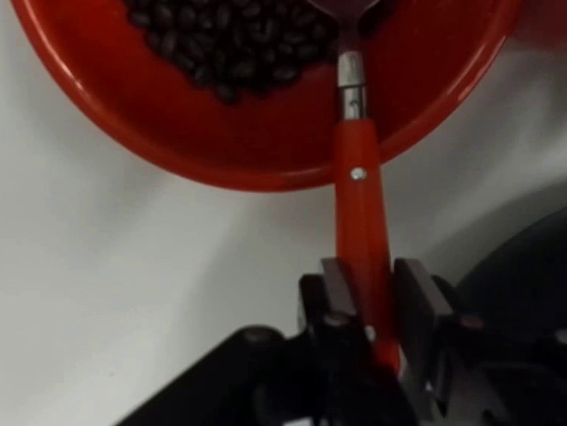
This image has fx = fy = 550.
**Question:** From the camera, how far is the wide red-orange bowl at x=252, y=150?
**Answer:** The depth is 20.5 centimetres.

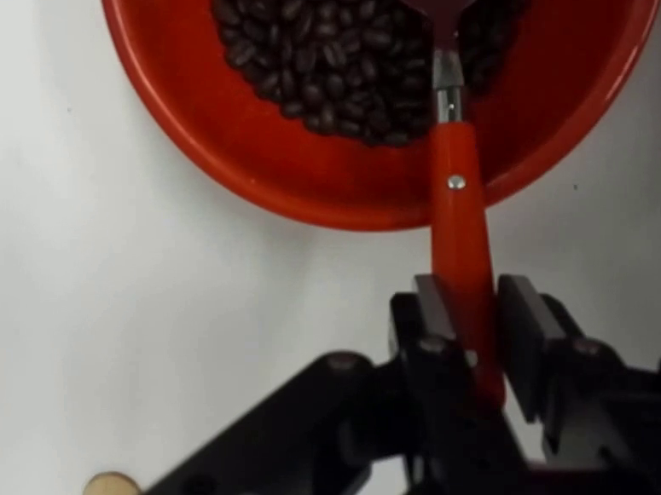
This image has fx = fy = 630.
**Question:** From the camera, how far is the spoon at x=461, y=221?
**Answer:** The depth is 17.0 centimetres.

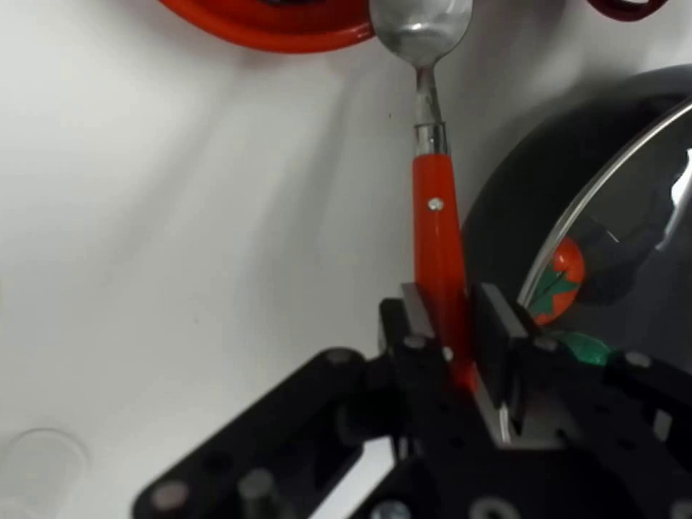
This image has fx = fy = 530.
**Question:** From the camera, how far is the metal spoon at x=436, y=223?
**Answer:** The depth is 17.5 centimetres.

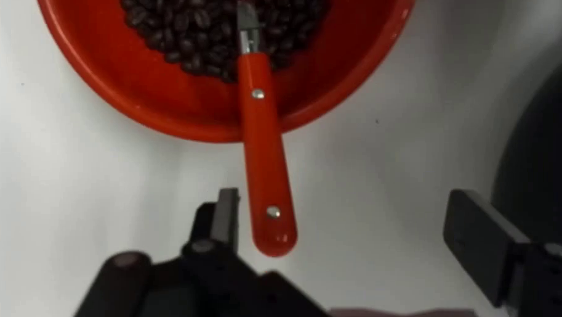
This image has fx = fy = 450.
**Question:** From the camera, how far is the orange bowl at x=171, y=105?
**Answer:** The depth is 21.3 centimetres.

